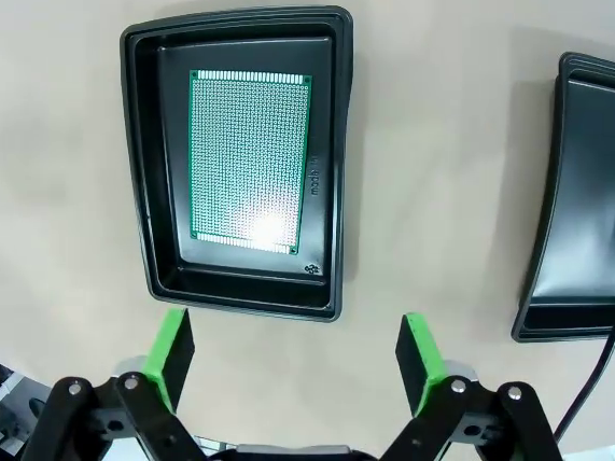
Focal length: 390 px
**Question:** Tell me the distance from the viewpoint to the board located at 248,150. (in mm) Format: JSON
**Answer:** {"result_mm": 247}

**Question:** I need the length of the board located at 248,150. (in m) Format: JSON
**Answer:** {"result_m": 0.119}

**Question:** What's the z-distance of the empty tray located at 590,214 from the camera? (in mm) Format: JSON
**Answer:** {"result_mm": 214}

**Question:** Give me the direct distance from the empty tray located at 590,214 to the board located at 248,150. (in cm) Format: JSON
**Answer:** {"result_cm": 24.5}

